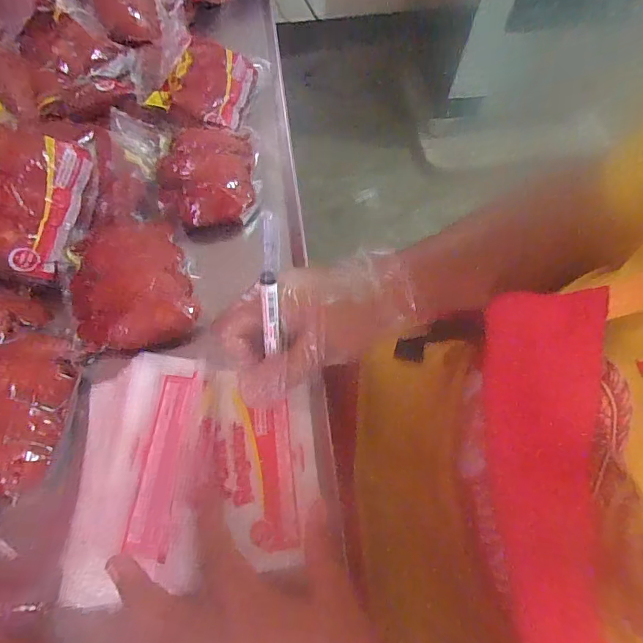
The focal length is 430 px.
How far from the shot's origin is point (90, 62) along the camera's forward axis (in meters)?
0.45

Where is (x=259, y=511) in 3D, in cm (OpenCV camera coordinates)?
(-4.9, 14.9, 33.4)

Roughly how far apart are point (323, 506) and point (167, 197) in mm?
329

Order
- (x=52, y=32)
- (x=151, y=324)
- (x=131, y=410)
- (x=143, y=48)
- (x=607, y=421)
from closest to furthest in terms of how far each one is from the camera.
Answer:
(x=607, y=421) → (x=131, y=410) → (x=151, y=324) → (x=52, y=32) → (x=143, y=48)

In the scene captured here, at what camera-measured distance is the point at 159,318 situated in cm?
37.4

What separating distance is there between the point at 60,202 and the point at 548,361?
1.406 feet

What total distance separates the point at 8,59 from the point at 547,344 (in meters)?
0.53

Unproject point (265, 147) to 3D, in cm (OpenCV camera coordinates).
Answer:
(-6.4, -19.9, 48.3)

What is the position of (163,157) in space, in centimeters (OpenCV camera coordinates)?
(-16.5, -17.2, 44.5)

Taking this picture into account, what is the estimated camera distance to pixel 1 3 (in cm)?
40.6

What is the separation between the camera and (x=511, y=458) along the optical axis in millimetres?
318

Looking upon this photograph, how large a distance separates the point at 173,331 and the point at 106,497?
14.2cm

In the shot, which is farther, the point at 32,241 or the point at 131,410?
the point at 32,241

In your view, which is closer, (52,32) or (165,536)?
(165,536)

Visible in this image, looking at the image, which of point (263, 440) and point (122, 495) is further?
point (263, 440)

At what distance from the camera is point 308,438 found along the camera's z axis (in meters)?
0.36

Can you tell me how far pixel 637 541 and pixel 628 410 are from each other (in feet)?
0.24

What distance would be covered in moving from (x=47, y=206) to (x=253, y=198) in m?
0.18

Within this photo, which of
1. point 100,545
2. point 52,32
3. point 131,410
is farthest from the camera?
point 52,32

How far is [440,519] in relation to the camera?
0.36 meters

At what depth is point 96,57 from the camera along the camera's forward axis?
44.8 cm

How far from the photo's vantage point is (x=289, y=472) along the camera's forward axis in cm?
34.9

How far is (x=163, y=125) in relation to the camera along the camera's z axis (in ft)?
1.51
